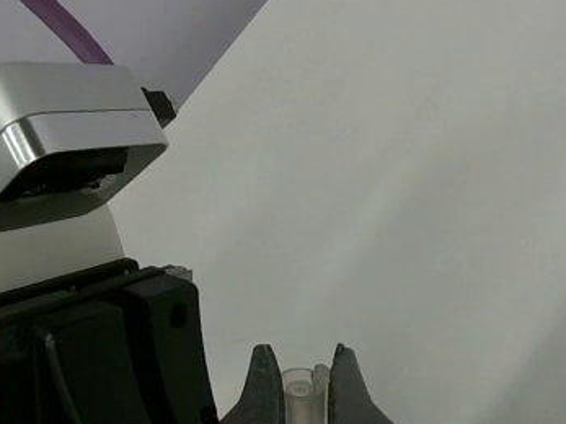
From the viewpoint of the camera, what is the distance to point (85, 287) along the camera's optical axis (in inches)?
6.95

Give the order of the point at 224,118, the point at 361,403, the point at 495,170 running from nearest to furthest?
the point at 361,403 < the point at 495,170 < the point at 224,118

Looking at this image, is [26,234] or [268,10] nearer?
[26,234]

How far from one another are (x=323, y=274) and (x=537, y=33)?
8.46 inches

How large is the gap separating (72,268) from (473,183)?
0.914 feet

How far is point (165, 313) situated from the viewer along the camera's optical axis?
18.2 centimetres

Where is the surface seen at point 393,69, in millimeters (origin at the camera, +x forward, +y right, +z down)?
(489, 84, -106)

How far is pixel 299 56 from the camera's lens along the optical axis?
0.566m

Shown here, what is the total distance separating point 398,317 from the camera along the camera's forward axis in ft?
1.222

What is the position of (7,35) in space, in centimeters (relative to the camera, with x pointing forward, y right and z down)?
(57.7, -23.6, -15.0)

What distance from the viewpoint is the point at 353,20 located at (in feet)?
1.800

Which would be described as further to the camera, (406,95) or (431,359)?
(406,95)

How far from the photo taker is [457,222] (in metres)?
0.385

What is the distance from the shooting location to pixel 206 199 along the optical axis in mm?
534

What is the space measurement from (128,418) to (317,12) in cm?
48.4

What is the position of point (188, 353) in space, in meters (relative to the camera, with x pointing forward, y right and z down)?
(0.187, -0.028, 0.042)

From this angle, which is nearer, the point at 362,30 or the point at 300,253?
the point at 300,253

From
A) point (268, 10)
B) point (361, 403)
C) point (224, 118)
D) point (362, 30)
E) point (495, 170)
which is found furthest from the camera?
point (268, 10)

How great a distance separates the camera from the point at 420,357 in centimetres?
35.1

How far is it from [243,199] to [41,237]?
34.0cm

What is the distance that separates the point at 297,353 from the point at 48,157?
0.289 m

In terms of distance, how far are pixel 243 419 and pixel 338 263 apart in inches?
12.78

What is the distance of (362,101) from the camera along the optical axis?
49.0 cm
